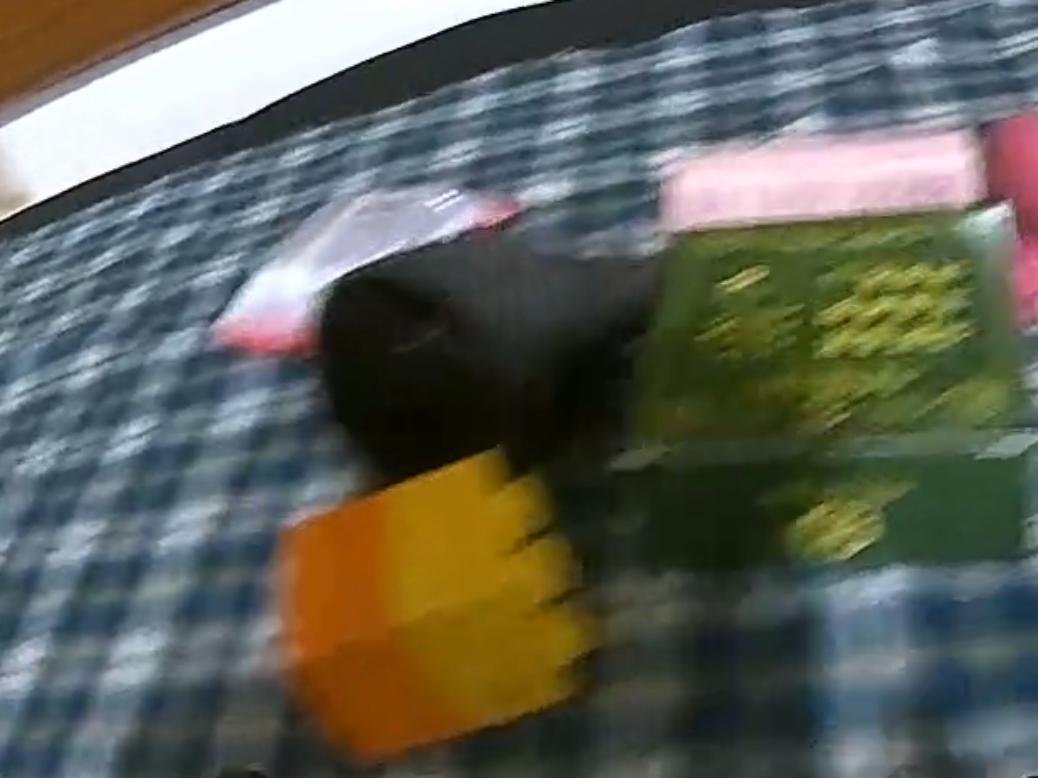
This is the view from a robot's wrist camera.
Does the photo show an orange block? Yep.
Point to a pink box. <822, 176>
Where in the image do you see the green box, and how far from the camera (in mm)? <838, 382>, 164 millimetres
